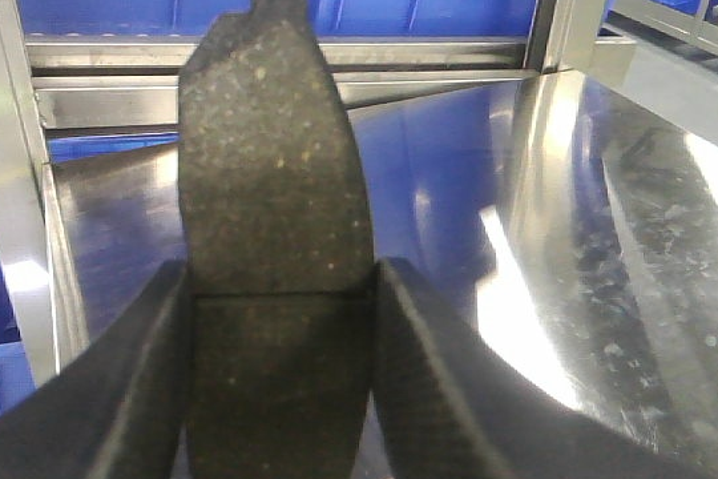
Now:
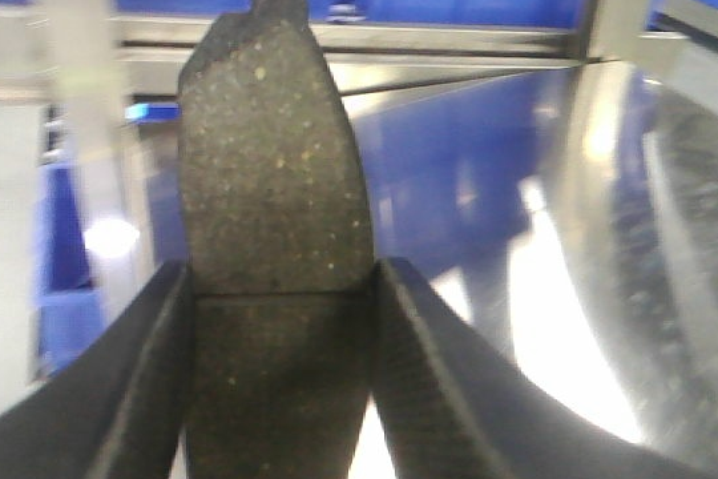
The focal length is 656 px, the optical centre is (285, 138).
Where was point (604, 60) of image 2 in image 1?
[558, 70]
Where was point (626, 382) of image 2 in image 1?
hidden
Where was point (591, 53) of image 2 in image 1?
[545, 63]
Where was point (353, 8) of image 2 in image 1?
hidden
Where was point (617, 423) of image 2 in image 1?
out of view
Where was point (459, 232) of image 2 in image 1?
hidden
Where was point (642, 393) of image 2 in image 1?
hidden
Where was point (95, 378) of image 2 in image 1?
on the gripper
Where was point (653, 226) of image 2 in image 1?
[619, 259]
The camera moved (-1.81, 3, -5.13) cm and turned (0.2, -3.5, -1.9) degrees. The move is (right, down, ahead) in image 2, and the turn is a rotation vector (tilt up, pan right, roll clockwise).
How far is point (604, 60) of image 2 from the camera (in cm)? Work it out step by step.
Match in image 1: (558, 70)
Lens distortion: small
Corrected for the turn = (558, 70) rotated by (-0.2, 3.5, 1.9) degrees = (608, 80)
Disparity in y = 80 - 60 = 20 px
Pixels from centre = 80 - 138 = -58 px
Depth = (focal length * move down - pixels from centre * move ahead) / disparity = (656 * 3 - (-58) * (-5.13)) / 20 = (1968 - 297.54) / 20 = 1670.46 / 20 = 83.5 cm
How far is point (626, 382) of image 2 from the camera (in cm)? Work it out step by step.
Match in image 1: hidden, so can't triangulate
Depth ~ 39.5 cm
